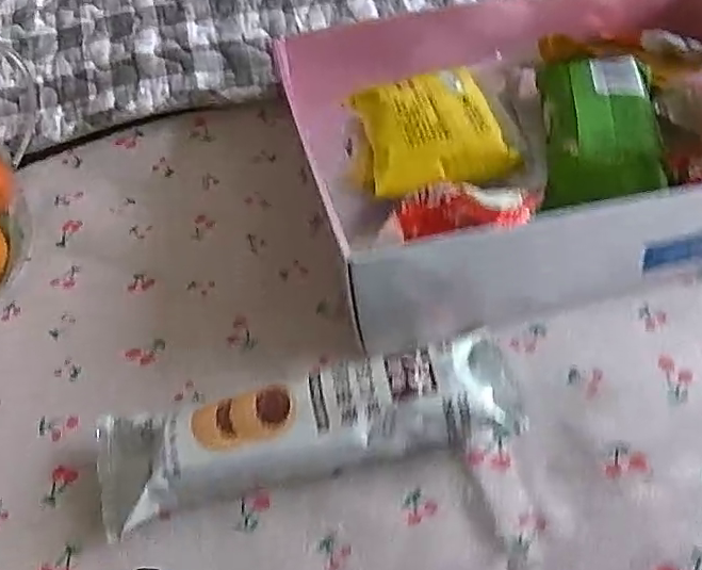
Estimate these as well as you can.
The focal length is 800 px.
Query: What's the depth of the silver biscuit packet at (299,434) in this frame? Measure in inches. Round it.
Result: roughly 10 inches
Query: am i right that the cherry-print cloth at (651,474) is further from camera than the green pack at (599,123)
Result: no
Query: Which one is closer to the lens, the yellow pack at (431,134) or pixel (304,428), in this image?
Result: pixel (304,428)
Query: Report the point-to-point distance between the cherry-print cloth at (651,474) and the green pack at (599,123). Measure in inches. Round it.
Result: roughly 6 inches
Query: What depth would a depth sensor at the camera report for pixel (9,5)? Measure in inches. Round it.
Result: roughly 18 inches
